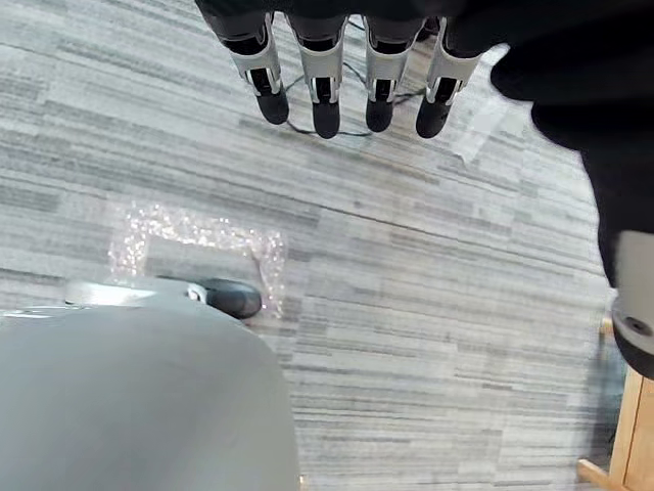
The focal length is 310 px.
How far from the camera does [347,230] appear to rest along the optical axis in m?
0.622

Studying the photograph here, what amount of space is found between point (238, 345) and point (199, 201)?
471 mm

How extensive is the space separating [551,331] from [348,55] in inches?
31.60

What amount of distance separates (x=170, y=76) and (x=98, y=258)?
332 millimetres

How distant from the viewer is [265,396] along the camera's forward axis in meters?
0.122

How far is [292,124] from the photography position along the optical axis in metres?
0.598

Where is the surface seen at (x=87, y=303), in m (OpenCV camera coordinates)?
(-0.169, 0.034, 0.209)

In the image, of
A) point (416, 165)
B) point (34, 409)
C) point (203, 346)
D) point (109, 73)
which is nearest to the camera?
point (34, 409)

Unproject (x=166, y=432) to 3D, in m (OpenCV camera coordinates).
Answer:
(-0.046, 0.049, 0.084)

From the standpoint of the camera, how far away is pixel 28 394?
0.079m

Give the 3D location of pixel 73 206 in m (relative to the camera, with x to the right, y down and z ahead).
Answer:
(-0.419, -0.075, 0.491)

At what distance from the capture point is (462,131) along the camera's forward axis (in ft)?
2.332

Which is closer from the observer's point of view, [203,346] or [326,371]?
[203,346]

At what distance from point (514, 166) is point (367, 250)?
43.8cm

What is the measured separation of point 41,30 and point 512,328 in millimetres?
1078

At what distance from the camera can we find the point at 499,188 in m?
0.735

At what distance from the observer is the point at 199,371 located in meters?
0.108

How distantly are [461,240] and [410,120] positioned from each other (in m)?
0.291

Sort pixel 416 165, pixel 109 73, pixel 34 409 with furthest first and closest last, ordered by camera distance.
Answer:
pixel 416 165 → pixel 109 73 → pixel 34 409

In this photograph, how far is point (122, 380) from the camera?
3.60 inches

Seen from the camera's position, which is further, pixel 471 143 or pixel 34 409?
pixel 471 143

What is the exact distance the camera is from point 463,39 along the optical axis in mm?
65

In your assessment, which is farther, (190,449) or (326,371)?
(326,371)
